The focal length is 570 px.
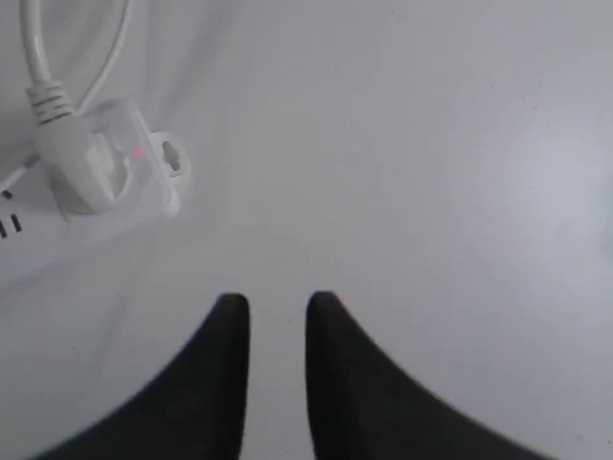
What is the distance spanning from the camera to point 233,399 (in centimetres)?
8.3

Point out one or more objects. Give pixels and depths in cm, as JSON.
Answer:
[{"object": "plug", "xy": [74, 165], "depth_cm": 21.7}]

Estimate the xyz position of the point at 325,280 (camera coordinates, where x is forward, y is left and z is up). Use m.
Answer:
(0.283, -0.009, -0.025)

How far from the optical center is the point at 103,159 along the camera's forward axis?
0.228 meters

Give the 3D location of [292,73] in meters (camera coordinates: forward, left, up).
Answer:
(0.290, 0.007, 0.080)

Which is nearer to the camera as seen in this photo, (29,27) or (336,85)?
(29,27)

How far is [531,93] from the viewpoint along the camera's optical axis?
12.00 inches

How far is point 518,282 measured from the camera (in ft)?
0.966

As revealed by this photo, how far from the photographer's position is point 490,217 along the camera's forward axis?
29.6 centimetres

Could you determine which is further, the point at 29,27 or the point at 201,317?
the point at 201,317

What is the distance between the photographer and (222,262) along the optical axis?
27.8 centimetres

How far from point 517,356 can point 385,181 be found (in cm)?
10.5

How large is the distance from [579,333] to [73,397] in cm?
24.3

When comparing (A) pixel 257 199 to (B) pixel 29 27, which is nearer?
(B) pixel 29 27

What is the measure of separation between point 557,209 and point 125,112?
0.710ft

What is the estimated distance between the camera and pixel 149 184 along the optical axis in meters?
0.245

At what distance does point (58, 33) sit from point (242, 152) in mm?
109

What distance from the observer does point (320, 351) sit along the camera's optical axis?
0.099 metres
